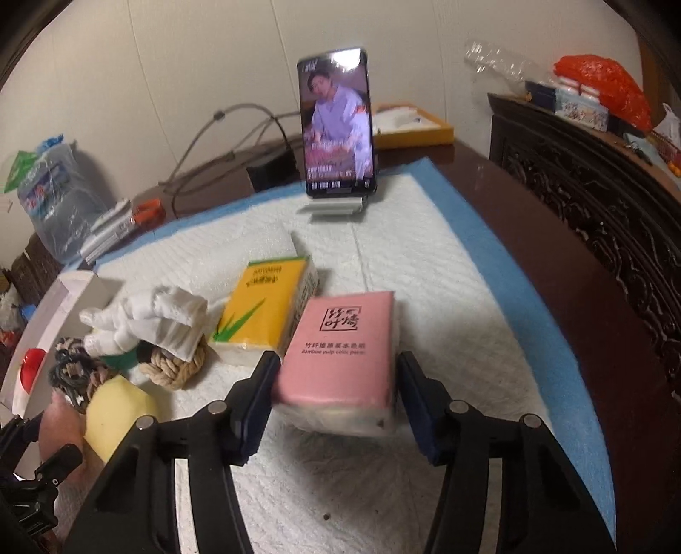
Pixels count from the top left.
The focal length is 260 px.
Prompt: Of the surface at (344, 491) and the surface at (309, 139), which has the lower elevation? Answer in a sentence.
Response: The surface at (344, 491) is lower.

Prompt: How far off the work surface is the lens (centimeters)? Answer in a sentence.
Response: The camera is at 13.2 cm.

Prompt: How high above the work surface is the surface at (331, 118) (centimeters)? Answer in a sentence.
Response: Its height is 8.7 cm.

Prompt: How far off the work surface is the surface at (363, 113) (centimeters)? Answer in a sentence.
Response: It's 8.9 cm up.

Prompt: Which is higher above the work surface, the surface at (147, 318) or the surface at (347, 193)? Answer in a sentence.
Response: The surface at (147, 318) is higher.

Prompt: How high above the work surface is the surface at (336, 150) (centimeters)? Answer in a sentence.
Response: It's 5.6 cm up.

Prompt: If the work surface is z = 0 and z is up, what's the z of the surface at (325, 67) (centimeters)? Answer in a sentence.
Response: Its height is 14.3 cm.

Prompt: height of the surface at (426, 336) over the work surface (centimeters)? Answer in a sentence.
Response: Its height is 0.0 cm.

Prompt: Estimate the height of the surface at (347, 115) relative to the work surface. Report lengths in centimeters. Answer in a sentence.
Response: It's 8.8 cm up.

